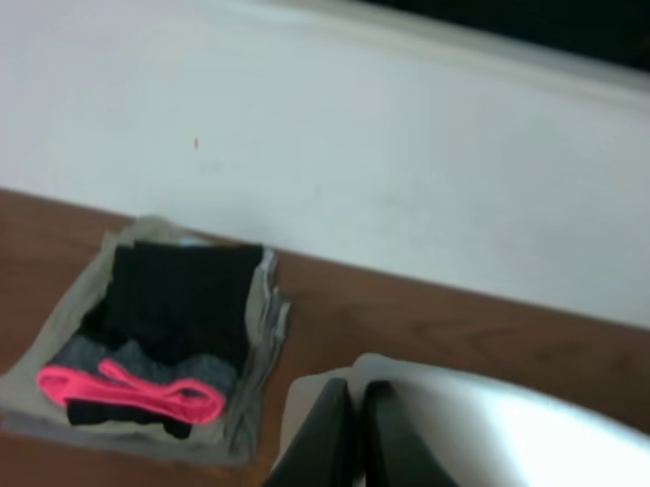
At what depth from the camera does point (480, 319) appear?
0.69m

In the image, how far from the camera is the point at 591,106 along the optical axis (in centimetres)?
49.3

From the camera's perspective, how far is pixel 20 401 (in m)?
0.47

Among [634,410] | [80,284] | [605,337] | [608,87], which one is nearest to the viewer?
[608,87]

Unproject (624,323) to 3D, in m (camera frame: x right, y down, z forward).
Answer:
(0.524, 0.141, 0.724)

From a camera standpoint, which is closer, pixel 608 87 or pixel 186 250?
pixel 608 87

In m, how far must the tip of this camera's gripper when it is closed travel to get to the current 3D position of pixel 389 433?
0.03

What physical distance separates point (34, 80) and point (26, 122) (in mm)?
77

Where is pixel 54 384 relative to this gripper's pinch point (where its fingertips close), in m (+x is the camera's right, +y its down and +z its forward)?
(-0.278, 0.109, 0.367)

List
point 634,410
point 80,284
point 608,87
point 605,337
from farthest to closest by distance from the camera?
1. point 605,337
2. point 634,410
3. point 80,284
4. point 608,87

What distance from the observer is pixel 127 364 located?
1.546ft

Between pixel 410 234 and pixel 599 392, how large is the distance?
36.6 cm

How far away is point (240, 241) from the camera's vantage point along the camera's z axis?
742 mm

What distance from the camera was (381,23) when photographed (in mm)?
488

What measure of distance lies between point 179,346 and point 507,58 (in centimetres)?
49.1

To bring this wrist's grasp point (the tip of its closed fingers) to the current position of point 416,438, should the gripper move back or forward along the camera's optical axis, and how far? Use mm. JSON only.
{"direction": "back", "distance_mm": 30}

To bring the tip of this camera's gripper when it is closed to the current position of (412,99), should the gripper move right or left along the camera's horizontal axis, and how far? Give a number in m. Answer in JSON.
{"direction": "right", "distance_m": 0.100}

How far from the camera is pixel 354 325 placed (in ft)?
2.13

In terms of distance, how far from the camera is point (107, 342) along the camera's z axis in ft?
1.62

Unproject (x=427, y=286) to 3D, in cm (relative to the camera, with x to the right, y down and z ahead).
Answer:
(17.2, 7.1, 72.7)

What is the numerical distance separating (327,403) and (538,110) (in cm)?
53.6

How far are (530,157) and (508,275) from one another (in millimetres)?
220

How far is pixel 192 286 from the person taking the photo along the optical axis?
21.97 inches

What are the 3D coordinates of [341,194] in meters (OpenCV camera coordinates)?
(0.026, -0.072, 0.643)

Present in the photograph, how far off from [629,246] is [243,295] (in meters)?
0.56

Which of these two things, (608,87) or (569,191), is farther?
(569,191)

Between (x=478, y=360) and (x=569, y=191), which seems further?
(x=478, y=360)
